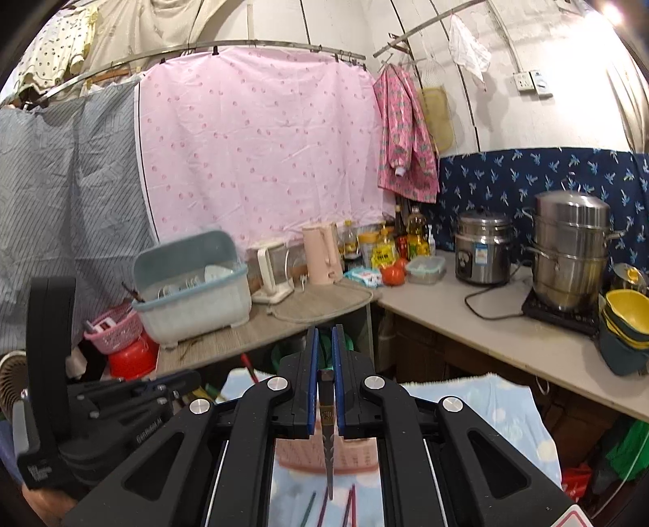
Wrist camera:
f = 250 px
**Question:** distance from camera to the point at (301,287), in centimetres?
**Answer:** 105.1 centimetres

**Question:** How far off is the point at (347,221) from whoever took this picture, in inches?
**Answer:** 47.5 inches

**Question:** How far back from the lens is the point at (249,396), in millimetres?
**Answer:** 68 millimetres

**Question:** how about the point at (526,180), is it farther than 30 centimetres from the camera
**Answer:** Yes

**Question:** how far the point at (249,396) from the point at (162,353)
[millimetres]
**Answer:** 803 millimetres

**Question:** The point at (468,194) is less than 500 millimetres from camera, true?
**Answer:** No

